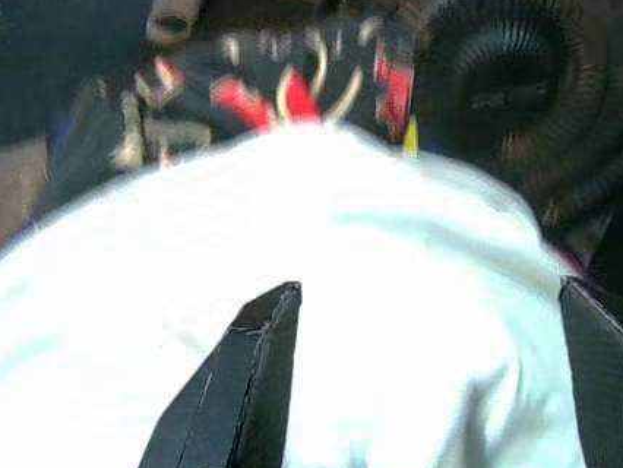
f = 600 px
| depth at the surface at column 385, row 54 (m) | 0.359 |
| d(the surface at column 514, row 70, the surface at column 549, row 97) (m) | 0.041 |
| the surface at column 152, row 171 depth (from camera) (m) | 0.301 |
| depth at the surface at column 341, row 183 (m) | 0.261 |
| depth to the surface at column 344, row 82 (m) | 0.337 |
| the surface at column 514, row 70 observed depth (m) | 0.493 |
